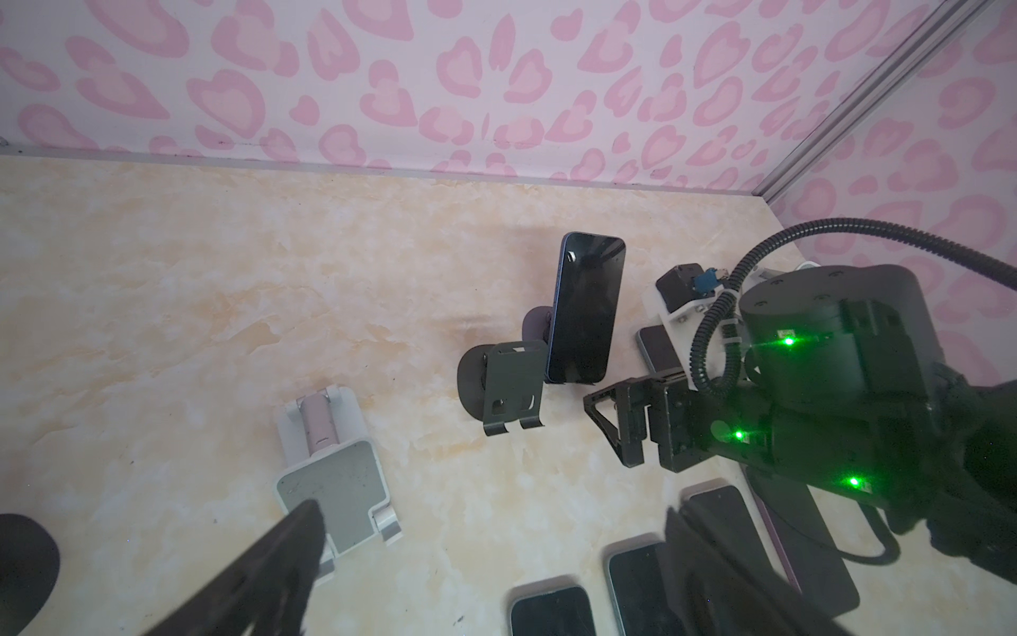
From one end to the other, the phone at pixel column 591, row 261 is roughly 14.6 centimetres.
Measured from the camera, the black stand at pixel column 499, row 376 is 31.8 centimetres away.
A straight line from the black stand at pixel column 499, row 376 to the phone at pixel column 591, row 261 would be 14.4 centimetres long.
